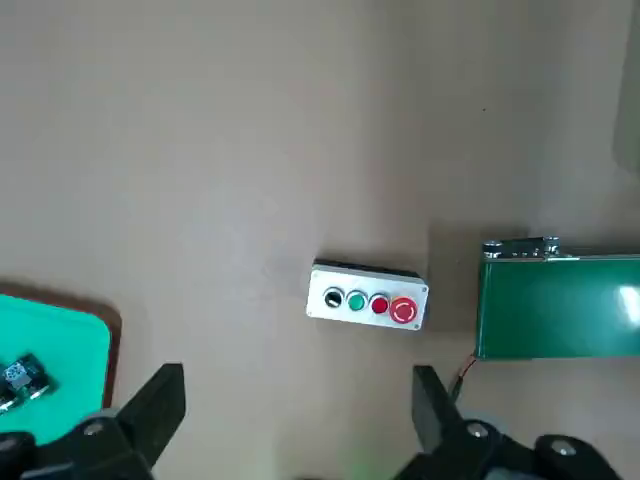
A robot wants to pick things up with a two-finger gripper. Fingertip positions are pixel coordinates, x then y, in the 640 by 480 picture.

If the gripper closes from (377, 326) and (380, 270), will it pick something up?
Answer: Yes

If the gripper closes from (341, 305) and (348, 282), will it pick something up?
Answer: No

